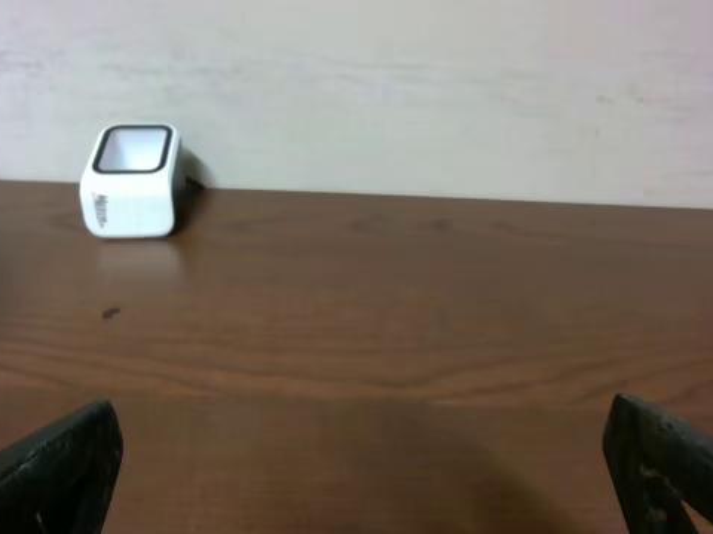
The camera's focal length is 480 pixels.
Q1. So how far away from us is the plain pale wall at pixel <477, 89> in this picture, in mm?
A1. 543 millimetres

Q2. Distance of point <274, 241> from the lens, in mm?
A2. 499 millimetres

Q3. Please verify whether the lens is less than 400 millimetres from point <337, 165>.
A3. no

